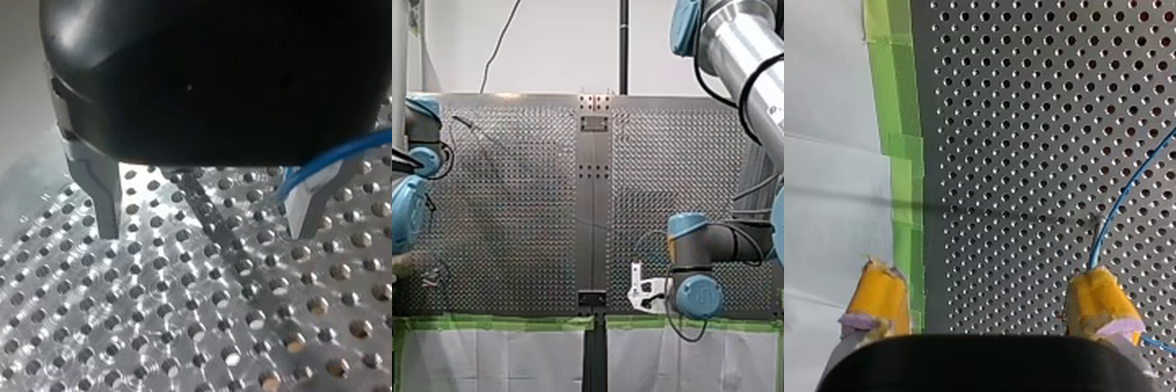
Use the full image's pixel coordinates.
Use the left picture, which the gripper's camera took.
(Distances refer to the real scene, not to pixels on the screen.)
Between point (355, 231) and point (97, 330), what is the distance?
5.40 inches

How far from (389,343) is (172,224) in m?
0.124

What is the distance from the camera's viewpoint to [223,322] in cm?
23.4

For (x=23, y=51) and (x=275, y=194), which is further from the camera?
(x=23, y=51)

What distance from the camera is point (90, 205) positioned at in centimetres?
30.4

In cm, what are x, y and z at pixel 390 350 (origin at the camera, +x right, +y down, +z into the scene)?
(8.0, 6.3, 20.7)

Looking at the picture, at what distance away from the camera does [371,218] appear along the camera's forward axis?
24.8cm

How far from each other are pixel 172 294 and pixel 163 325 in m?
0.017

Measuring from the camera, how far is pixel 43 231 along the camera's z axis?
0.302 metres

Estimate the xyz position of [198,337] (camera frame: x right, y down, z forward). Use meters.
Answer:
(0.001, 0.067, 0.233)

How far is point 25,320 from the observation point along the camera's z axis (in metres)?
0.263

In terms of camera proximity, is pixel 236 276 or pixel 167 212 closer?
pixel 236 276

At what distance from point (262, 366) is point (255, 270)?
4.8cm

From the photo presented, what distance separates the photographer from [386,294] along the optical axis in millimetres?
222

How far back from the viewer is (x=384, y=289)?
22.4 cm

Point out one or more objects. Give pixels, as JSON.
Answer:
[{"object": "blue cable", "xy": [388, 137]}]

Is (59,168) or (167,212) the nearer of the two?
(167,212)

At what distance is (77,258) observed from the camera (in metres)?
0.280
